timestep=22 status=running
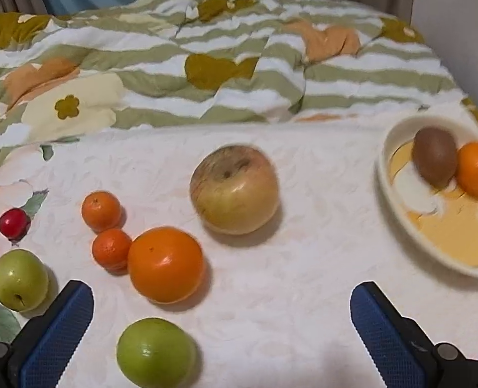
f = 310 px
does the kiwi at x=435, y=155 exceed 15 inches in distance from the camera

nope

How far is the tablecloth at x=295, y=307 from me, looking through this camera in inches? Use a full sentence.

In camera coordinates, the tablecloth at x=295, y=307 has a depth of 8.9 inches.

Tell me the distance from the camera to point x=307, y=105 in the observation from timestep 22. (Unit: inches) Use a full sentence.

The camera's distance to point x=307, y=105 in the observation from timestep 22 comes out to 25.7 inches.

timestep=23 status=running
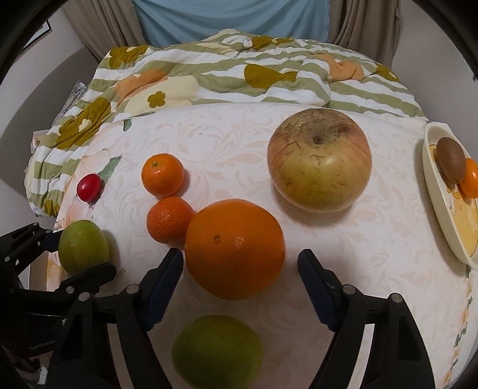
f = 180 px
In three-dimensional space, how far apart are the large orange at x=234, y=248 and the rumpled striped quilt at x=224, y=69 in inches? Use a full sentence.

From the large orange at x=234, y=248 to the rumpled striped quilt at x=224, y=69 it is 25.6 inches.

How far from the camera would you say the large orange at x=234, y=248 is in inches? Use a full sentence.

From the viewpoint of this photo, the large orange at x=234, y=248 is 3.3 inches away.

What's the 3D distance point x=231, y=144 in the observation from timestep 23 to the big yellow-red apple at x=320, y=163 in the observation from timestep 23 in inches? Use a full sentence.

The segment joining point x=231, y=144 in the observation from timestep 23 and the big yellow-red apple at x=320, y=163 in the observation from timestep 23 has a length of 4.0 inches.

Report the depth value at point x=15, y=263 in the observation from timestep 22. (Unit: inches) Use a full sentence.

Point x=15, y=263 in the observation from timestep 22 has a depth from the camera of 7.9 inches.

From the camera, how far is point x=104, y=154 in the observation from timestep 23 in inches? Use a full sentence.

Point x=104, y=154 in the observation from timestep 23 has a depth from the camera of 7.8 inches.

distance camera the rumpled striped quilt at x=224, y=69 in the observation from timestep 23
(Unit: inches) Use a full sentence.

The range from the camera to the rumpled striped quilt at x=224, y=69 in the observation from timestep 23 is 20.1 inches.

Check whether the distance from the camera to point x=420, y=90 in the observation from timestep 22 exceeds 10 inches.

yep

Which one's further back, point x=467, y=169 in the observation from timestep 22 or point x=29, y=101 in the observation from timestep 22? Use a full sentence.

Checking point x=467, y=169 in the observation from timestep 22 against point x=29, y=101 in the observation from timestep 22, the farther from the camera turns out to be point x=29, y=101 in the observation from timestep 22.

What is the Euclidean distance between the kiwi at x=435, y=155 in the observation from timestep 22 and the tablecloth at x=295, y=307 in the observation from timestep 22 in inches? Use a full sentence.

The Euclidean distance from the kiwi at x=435, y=155 in the observation from timestep 22 to the tablecloth at x=295, y=307 in the observation from timestep 22 measures 8.0 inches.

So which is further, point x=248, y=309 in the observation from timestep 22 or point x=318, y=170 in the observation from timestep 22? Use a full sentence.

Between point x=248, y=309 in the observation from timestep 22 and point x=318, y=170 in the observation from timestep 22, the one lying at greater depth is point x=318, y=170 in the observation from timestep 22.

